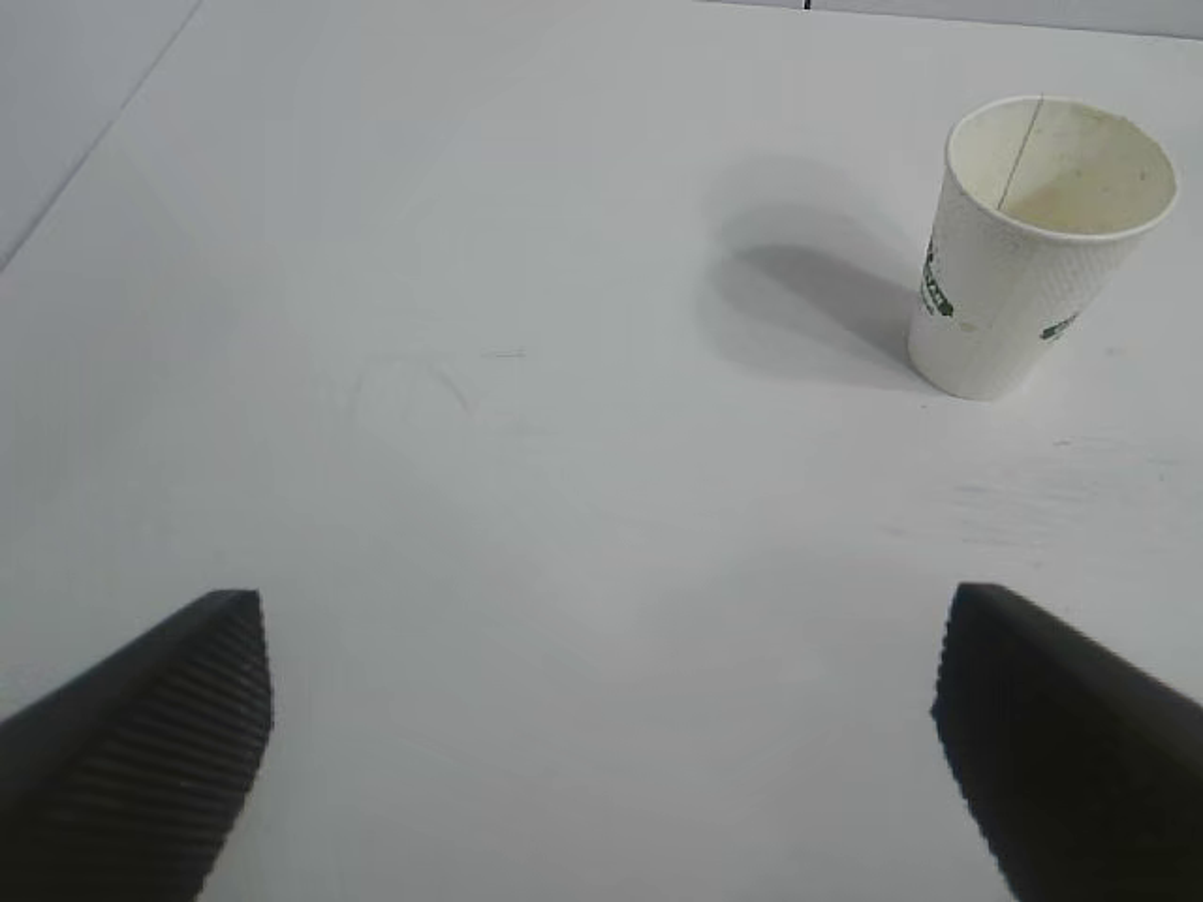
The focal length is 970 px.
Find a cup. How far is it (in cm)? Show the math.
Pixel: (1032, 254)
Opposite edges: (943, 176), (1090, 302)
Apparent size = sqrt((1090 - 943)^2 + (302 - 176)^2) = 194 px
True size: about 7.8 cm
Distance = focal length * true size / apparent size = 970 * 7.8 / 194 = 39.0 cm
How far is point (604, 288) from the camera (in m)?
0.505
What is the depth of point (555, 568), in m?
0.408
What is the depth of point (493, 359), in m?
0.476
